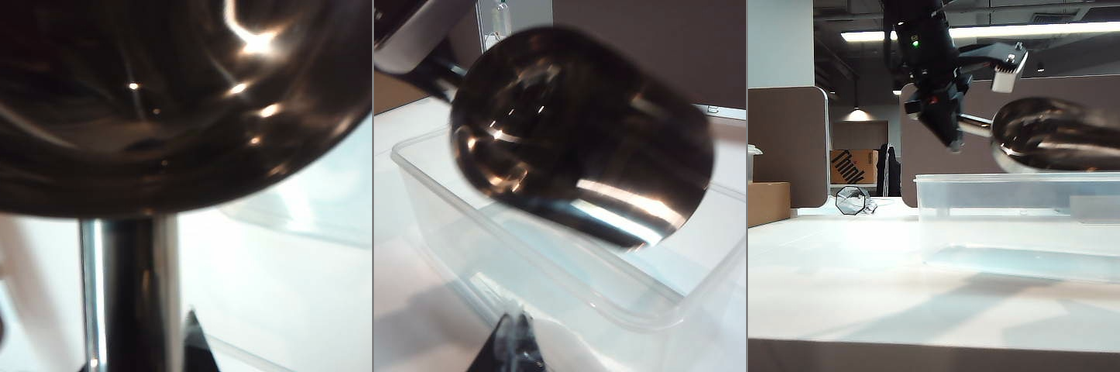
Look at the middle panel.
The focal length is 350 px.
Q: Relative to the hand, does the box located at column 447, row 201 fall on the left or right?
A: left
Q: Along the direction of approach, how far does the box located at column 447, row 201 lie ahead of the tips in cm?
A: 14.8 cm
